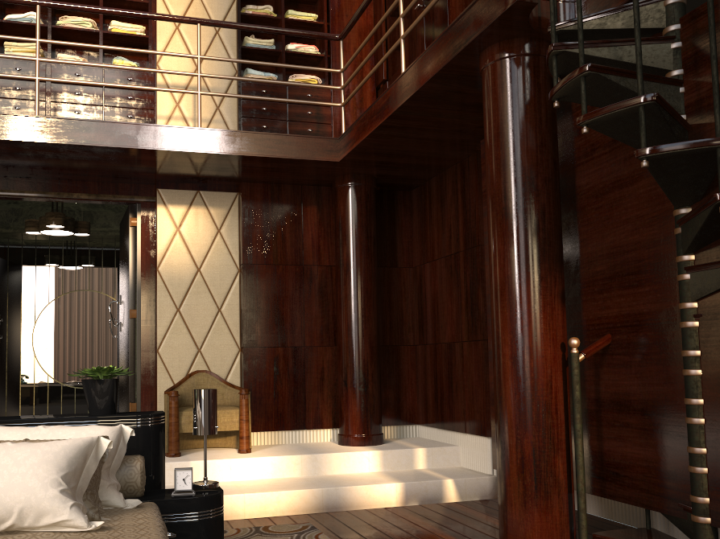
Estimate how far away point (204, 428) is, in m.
2.796
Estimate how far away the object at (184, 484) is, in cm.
269.2
